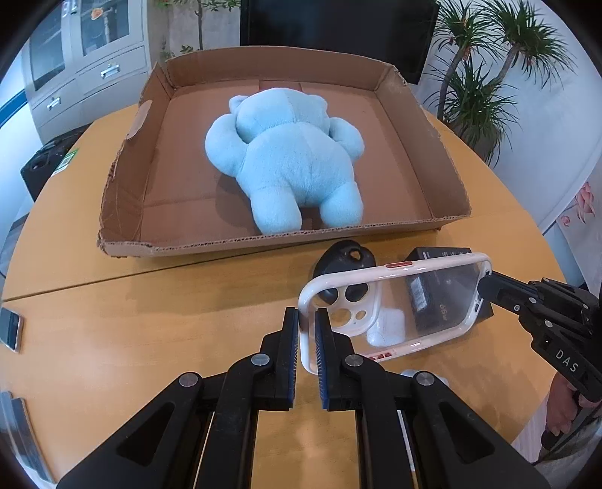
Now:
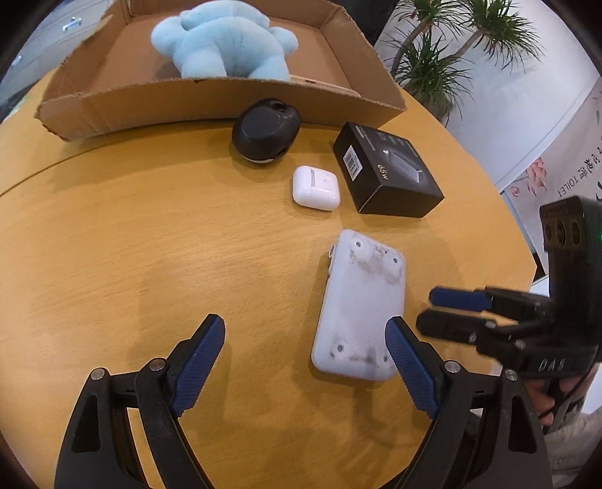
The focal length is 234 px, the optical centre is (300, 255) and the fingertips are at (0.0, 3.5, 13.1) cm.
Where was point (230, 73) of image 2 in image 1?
[302, 207]
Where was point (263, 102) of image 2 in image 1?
[339, 248]
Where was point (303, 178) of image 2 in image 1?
[377, 326]
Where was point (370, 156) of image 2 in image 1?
[434, 292]
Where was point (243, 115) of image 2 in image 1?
[323, 266]
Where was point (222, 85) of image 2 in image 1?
[299, 236]
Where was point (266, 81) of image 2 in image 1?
[343, 229]
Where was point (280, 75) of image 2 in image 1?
[354, 210]
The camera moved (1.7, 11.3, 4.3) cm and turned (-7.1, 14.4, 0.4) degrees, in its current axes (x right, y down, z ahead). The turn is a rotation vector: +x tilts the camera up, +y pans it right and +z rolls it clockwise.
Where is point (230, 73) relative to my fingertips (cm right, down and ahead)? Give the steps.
Match in image 1: (302, 207)
Lens distortion: too large to triangulate
Depth by eye: about 18.3 cm
Right of the camera: about -7.4 cm
Down from the camera: about -19.3 cm
From the fingertips = (right, down, depth) - fingertips = (-7.4, -19.3, 18.3) - (0.0, 3.5, 13.1) = (-7.4, -22.8, 5.2) cm
Between the fingers? no
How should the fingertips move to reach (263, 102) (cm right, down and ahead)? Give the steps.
Match in image 1: (339, 248)
Lens distortion: too large to triangulate
Depth by eye: about 18.5 cm
Right of the camera: about -3.5 cm
Down from the camera: about -14.5 cm
From the fingertips = (right, down, depth) - fingertips = (-3.5, -14.5, 18.5) - (0.0, 3.5, 13.1) = (-3.5, -18.0, 5.4) cm
Between the fingers? no
